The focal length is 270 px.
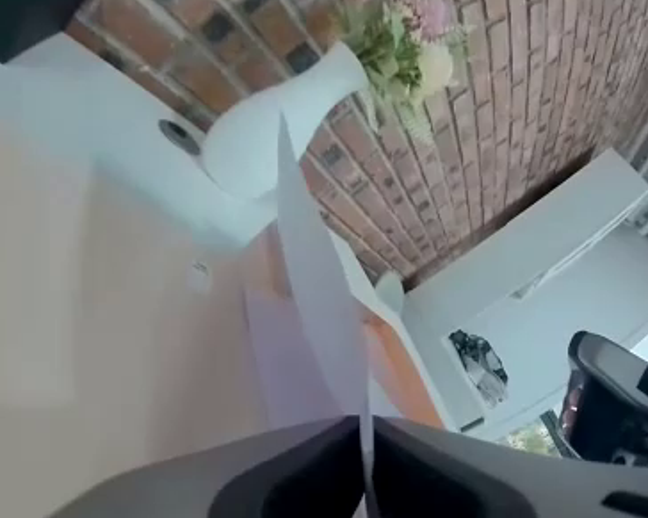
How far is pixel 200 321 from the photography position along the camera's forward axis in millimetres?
173

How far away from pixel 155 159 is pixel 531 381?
255.9cm

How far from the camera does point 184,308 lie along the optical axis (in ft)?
0.555

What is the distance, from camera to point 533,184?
961mm

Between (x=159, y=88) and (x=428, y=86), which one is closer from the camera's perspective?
(x=428, y=86)

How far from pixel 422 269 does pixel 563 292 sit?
5.156 feet

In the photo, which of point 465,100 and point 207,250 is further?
point 465,100

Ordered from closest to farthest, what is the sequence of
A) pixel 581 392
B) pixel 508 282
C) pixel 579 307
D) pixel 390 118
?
pixel 581 392 < pixel 390 118 < pixel 508 282 < pixel 579 307

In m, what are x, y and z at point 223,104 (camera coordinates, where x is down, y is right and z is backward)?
(-0.231, -0.153, -0.376)

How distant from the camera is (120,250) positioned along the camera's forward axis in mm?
157

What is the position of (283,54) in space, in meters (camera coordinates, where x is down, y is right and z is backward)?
(-0.296, -0.064, -0.349)

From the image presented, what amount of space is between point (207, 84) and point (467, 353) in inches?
60.08

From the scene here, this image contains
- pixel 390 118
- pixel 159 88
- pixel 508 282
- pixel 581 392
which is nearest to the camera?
pixel 581 392

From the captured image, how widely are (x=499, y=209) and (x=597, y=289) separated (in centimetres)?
162.5

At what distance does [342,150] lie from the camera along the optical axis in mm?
526

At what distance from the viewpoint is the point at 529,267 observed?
0.906 metres

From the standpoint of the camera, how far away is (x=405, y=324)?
112.7 cm

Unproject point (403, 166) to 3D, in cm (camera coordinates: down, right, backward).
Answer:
(-22.8, 18.7, -62.3)

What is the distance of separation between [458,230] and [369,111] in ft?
2.799

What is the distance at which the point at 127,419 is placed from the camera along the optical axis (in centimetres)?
10.1

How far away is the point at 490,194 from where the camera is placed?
35.36 inches

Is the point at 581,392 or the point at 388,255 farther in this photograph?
the point at 388,255

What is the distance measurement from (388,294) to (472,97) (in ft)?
2.014
